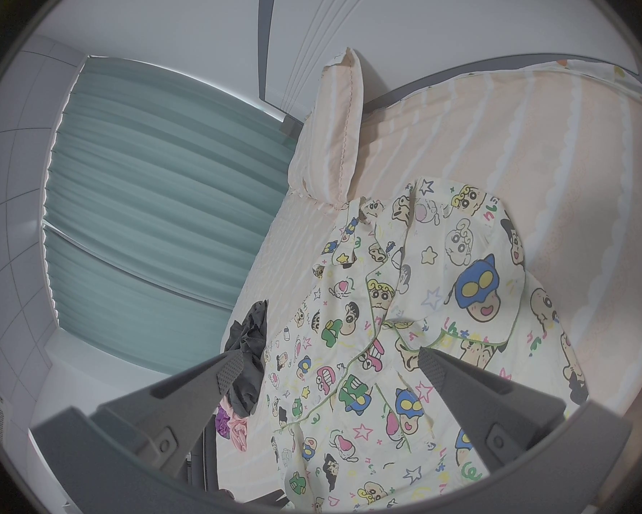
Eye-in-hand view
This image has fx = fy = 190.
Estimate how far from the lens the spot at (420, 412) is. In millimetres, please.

about 138 mm

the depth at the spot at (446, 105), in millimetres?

about 246 mm

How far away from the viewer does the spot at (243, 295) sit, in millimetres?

about 1269 mm

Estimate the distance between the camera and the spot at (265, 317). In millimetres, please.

about 654 mm

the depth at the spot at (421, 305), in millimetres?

about 195 mm

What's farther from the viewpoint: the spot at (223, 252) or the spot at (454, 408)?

the spot at (223, 252)

